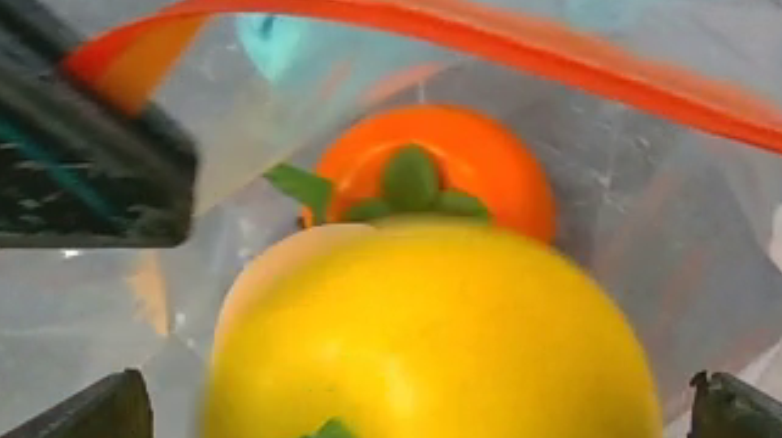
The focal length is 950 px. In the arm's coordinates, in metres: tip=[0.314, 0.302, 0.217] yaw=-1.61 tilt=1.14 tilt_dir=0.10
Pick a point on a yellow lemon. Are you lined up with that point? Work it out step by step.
Yellow lemon: at (432, 422)
Spot straight below the gripper: (416, 385)
Error right in the picture ≈ 0.005 m
Error up in the picture ≈ -0.007 m
Picture right, in the arm's axes = (cos(yaw), sin(yaw)) = (cos(-1.61), sin(-1.61)) = (-0.039, -0.999)
Picture up, in the arm's axes = (-sin(yaw), cos(yaw)) = (0.999, -0.039)
Move = error right × picture right + error up × picture up = 0.005 × (-0.039, -0.999) + (-0.007) × (0.999, -0.039) = (-0.007, -0.005) m
Goal = tip + move = (0.314, 0.302) + (-0.007, -0.005) = (0.307, 0.297) m
Length of the move = √((-0.007)² + (-0.005)²) = 0.009 m
Lined up (within 0.02 m)? 0.009 < 0.02, so yes
